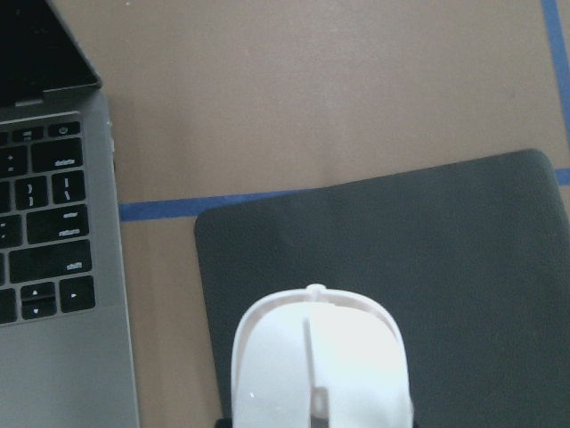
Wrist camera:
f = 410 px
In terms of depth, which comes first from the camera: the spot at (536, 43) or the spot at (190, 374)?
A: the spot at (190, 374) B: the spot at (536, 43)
A
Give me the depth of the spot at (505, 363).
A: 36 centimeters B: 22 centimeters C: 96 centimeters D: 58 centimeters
B
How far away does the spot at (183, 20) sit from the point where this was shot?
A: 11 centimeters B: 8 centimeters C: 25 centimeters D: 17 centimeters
C
